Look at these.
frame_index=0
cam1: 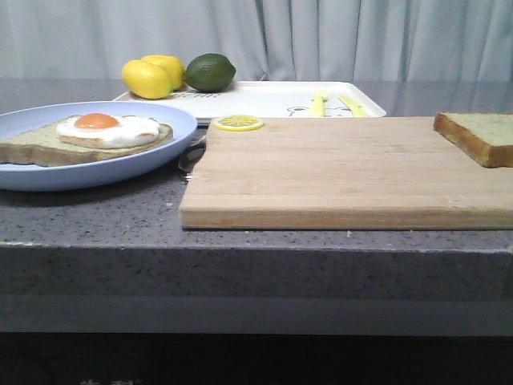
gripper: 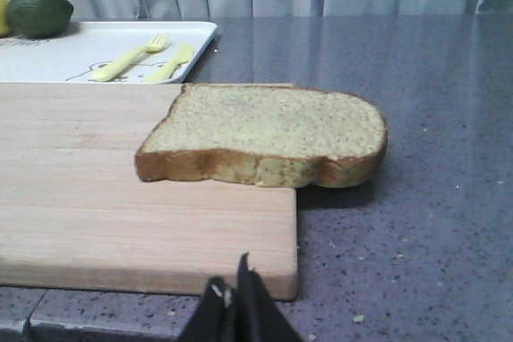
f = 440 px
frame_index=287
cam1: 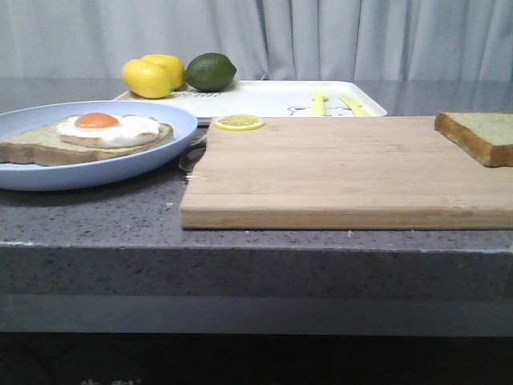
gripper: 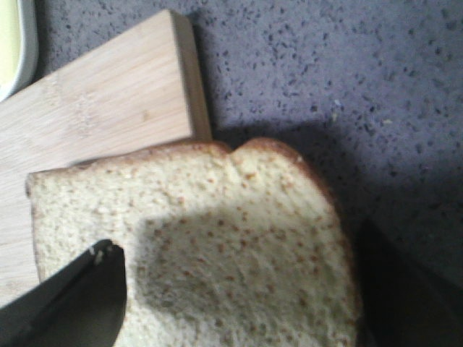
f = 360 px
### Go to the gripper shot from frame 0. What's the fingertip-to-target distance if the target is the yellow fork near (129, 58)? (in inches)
The yellow fork near (129, 58) is 16.8 inches away.

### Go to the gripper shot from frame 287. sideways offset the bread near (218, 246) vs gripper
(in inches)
Close to 0.3 inches to the left.

